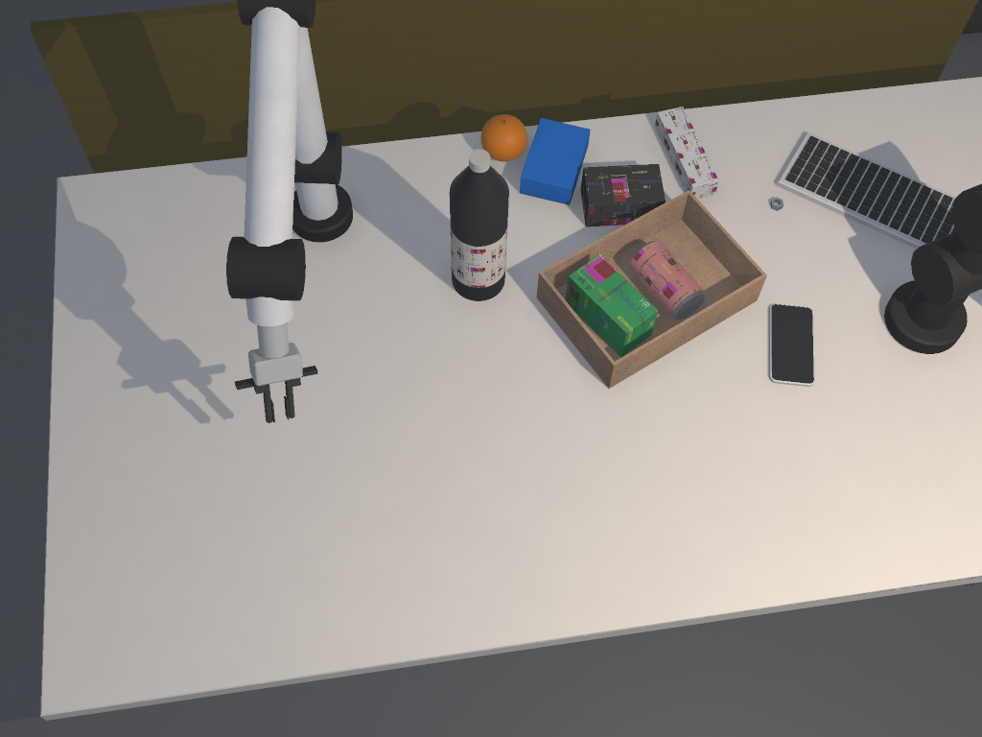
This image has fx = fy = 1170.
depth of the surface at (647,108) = 242 cm
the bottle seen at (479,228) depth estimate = 172 cm
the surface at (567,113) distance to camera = 240 cm
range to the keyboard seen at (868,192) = 200 cm
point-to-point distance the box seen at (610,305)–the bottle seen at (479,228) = 24 cm
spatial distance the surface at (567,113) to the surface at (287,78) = 99 cm
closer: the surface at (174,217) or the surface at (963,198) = the surface at (963,198)
